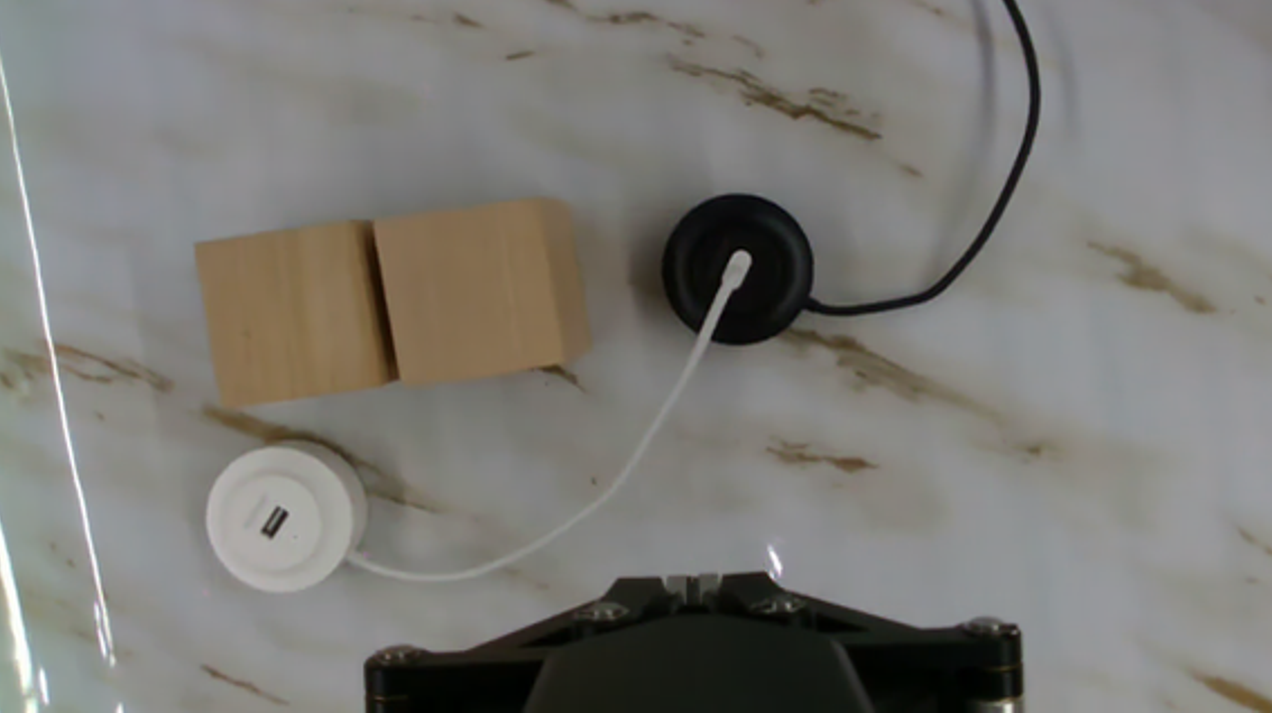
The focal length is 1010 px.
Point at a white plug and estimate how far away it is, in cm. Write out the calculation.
Pixel: (288, 498)
Opposite edges: (229, 570), (342, 457)
Size in pixels = √((342 − 229)² + (570 − 457)²) = 160 px
Physical size ≈ 6.5 cm
Distance from the camera = focal length × physical size ÷ size in pixels = 1010 × 6.5 ÷ 160 = 41.0 cm
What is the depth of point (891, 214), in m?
0.406
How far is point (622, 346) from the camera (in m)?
0.416
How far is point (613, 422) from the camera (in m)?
0.419
